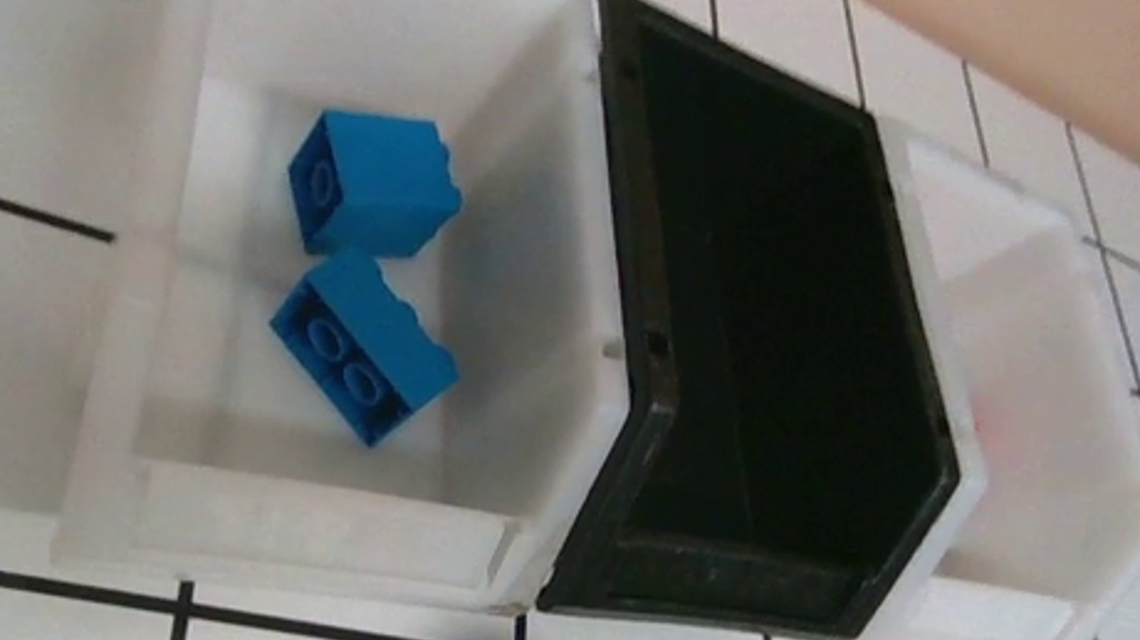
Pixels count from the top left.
Q1. Is the width of the blue brick at (357, 337) shorter than 100 millimeters?
A1. yes

Q2. Is it left or right that the blue brick at (357, 337) needs to move in order to be horizontally centred in the image?
A2. right

